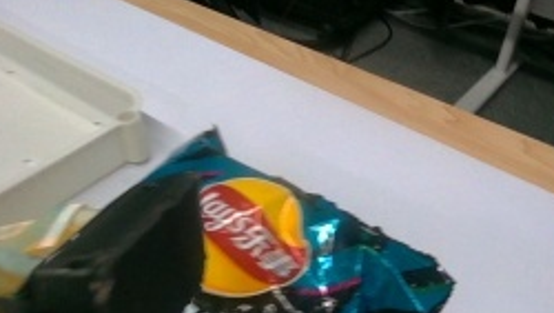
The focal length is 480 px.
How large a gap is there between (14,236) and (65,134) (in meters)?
0.128

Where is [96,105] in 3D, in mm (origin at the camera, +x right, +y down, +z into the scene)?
(-137, -39, 395)

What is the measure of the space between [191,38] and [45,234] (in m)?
0.286

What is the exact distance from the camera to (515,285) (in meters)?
0.275

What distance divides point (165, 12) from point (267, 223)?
458 mm

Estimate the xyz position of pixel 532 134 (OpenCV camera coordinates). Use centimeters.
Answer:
(79.1, -7.1, 139.7)

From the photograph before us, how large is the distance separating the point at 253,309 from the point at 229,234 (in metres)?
0.033

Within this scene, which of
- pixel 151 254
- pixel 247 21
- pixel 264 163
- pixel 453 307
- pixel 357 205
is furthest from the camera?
pixel 247 21

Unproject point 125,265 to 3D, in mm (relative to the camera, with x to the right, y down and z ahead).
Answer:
(-21, 15, 71)

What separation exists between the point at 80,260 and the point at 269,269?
0.124m

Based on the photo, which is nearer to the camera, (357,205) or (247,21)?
(357,205)

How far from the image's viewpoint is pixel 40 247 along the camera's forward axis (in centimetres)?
26.5

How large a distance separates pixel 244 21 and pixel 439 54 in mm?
726

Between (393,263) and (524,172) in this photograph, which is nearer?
(393,263)

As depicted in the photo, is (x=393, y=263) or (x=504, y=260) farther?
(x=504, y=260)

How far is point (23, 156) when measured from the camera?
0.366 m

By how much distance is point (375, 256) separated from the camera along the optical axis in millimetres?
179

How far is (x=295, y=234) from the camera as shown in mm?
198

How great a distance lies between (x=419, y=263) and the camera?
0.175 m

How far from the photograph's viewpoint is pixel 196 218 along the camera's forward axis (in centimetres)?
9.4

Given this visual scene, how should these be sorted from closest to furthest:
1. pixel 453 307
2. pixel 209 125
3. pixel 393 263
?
pixel 393 263 → pixel 453 307 → pixel 209 125

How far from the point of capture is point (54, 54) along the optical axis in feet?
1.325

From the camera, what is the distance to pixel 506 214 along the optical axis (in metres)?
0.318
